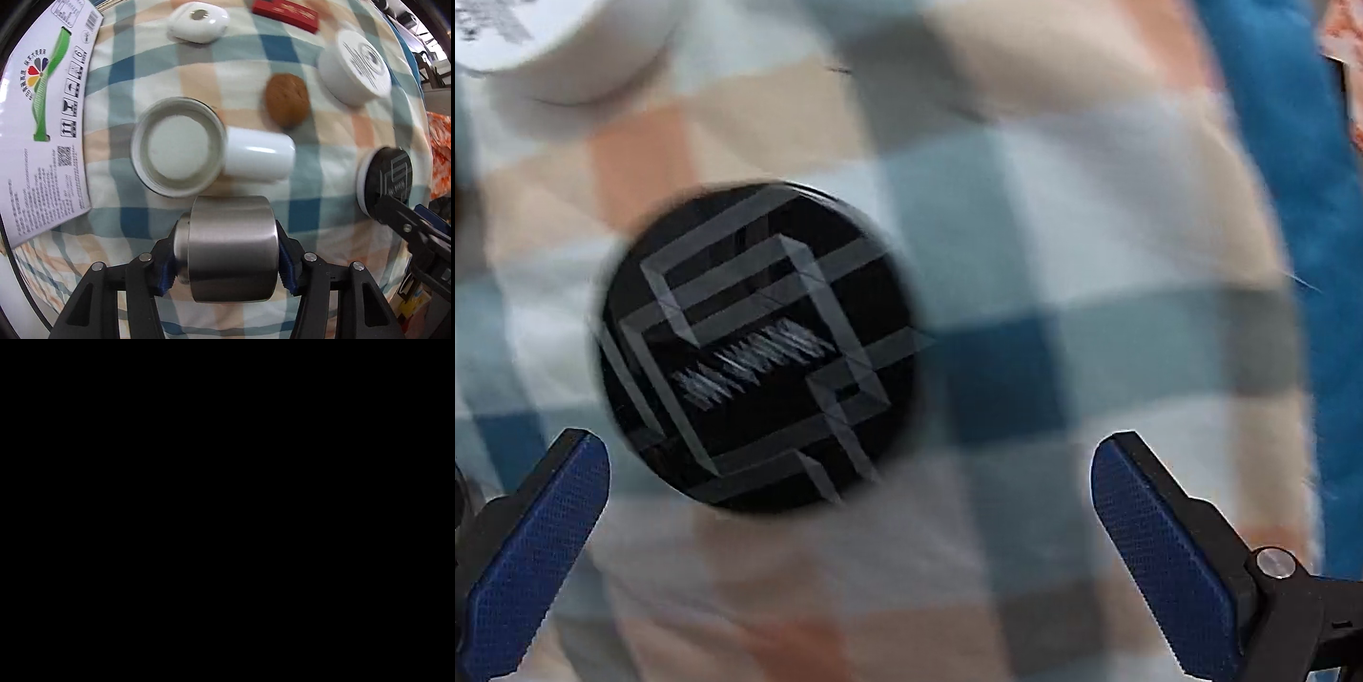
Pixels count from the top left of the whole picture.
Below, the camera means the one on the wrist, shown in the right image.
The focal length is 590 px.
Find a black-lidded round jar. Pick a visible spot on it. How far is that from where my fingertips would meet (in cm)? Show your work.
Where the fingertips would meet: pixel (852, 429), depth ≈ 12.9 cm
Black-lidded round jar: pixel (756, 349), depth ≈ 16.6 cm
Ahead = object depth - fingertip depth = 16.6 - 12.9 = 3.7 cm
Right of the fingertips ≈ -2.7 cm
Down from the fingertips ≈ -1.3 cm
Distance = √(ahead² + right² + down²) = √(3.7² + (-2.7)² + (-1.3)²) = 4.8 cm
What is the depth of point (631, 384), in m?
0.172
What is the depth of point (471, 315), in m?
0.179
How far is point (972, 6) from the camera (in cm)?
14.5
